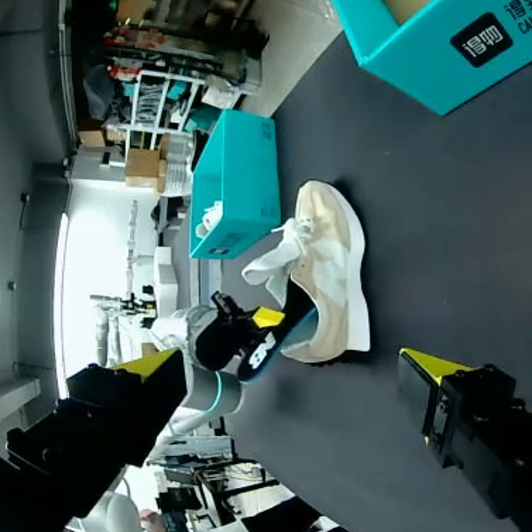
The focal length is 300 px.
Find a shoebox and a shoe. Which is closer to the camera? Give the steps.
Shoebox: pixel (236, 172), depth ≈ 63.5 cm
Shoe: pixel (321, 247), depth ≈ 41.1 cm
Depths: 41.1 < 63.5
Closer: shoe
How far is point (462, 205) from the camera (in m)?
0.29
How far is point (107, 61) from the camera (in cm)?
232.9
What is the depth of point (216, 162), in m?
0.91
